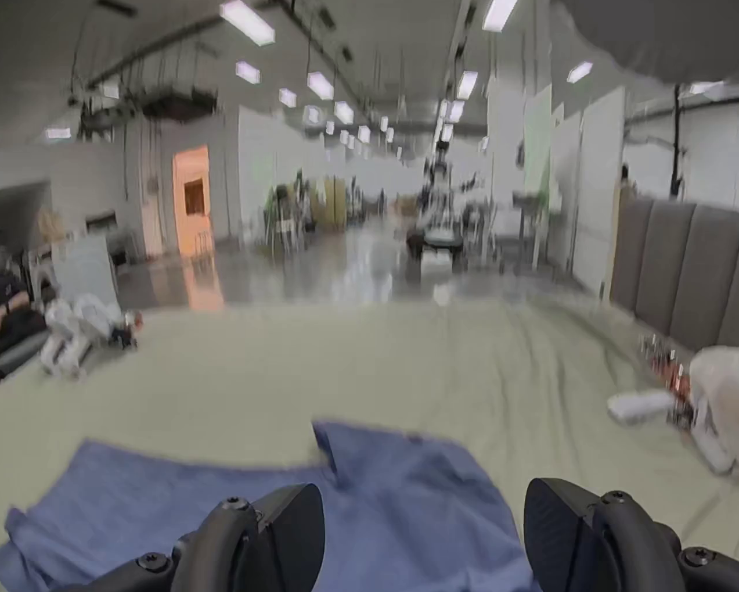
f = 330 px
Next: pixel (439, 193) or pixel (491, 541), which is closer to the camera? pixel (491, 541)
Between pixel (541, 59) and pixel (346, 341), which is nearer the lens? pixel (346, 341)
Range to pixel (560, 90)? 17 ft
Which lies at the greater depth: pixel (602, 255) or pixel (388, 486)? pixel (602, 255)
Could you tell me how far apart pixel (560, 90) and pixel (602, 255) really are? 18 ft
